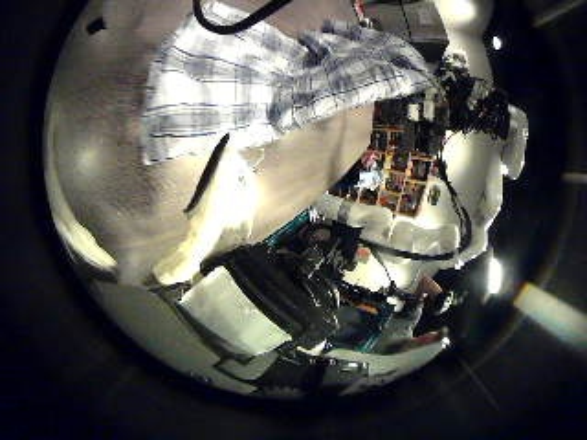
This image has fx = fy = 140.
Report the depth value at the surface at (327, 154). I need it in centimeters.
42.6 centimetres
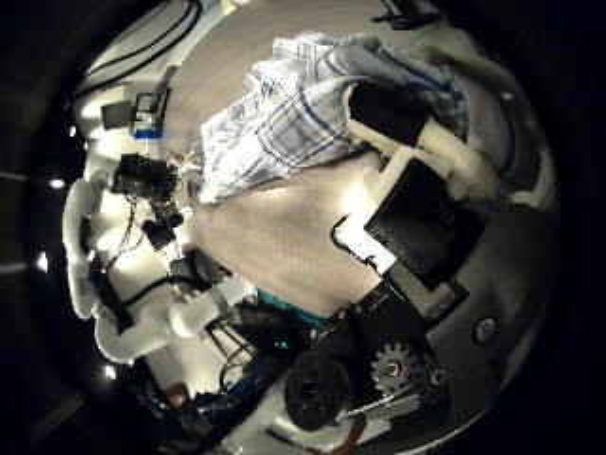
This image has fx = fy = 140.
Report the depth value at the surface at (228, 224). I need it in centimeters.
35.3 centimetres
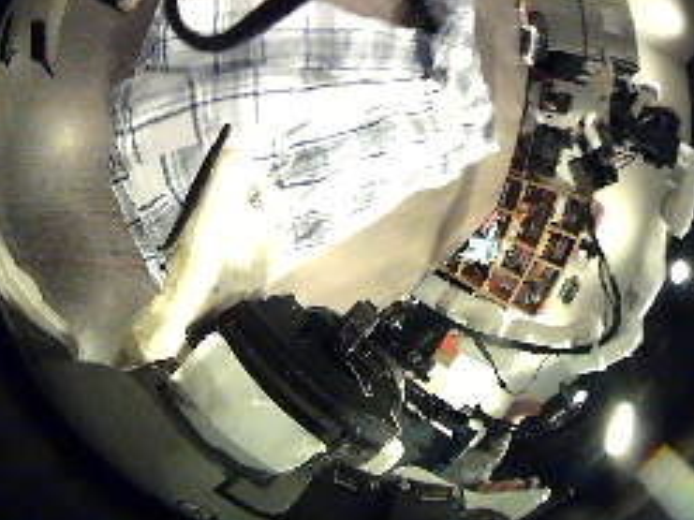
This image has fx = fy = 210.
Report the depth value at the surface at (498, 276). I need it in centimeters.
248.1 centimetres
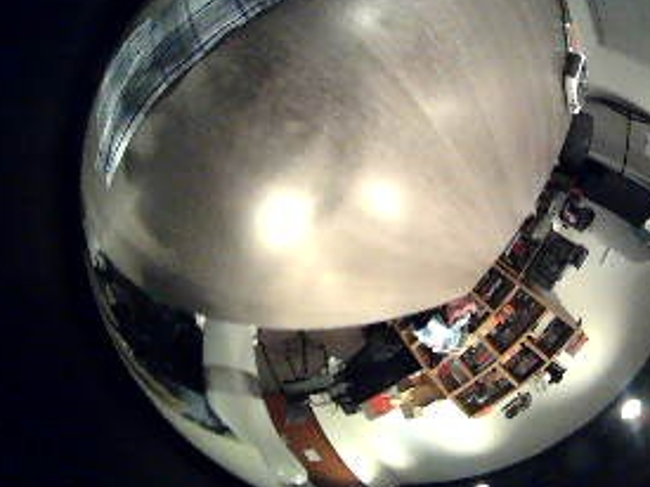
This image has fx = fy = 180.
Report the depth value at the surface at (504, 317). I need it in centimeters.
109.4 centimetres
